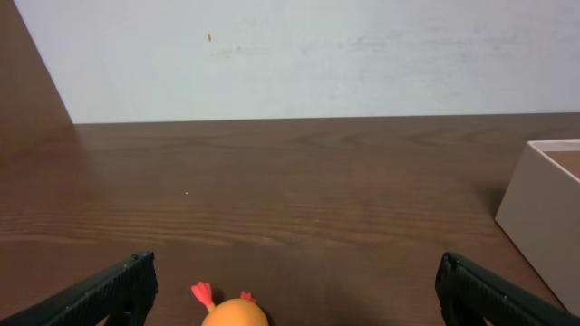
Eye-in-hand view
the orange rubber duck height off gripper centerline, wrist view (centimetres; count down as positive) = +12
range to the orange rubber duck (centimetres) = 21
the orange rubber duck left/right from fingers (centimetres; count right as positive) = -4
